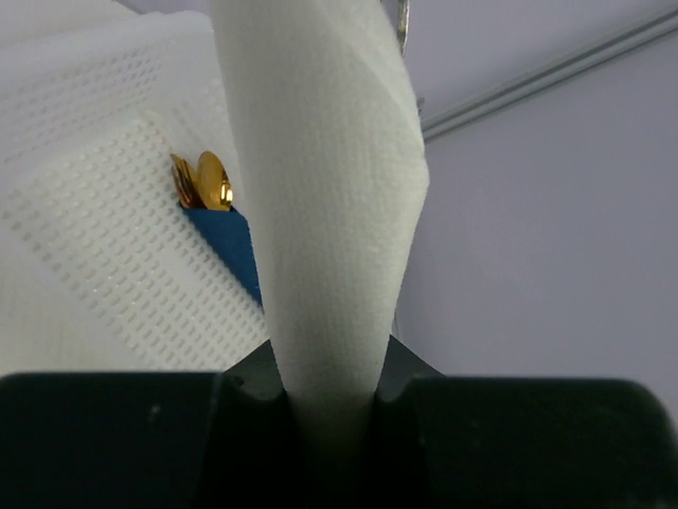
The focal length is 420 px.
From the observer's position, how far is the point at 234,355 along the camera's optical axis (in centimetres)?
41.0

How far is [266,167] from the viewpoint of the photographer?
0.068m

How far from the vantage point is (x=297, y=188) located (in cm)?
6.6

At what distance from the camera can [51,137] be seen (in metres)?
0.307

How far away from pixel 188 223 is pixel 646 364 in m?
0.593

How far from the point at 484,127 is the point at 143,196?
1.880 feet

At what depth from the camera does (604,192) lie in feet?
1.942

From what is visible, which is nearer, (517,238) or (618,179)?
(618,179)

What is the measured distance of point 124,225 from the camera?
35.9cm

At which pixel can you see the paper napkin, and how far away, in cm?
[329,212], 6.6 cm

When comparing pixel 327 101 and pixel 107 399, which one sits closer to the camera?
pixel 107 399

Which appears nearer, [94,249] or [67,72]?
[67,72]

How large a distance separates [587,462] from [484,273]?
0.695 metres

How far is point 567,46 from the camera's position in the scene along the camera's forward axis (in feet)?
1.946

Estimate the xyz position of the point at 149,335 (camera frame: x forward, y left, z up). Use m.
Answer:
(0.349, 0.160, -0.066)

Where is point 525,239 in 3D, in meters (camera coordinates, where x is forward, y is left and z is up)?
(0.653, -0.293, 0.028)

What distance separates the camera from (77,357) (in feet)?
0.997

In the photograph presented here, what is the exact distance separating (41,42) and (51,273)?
155 millimetres
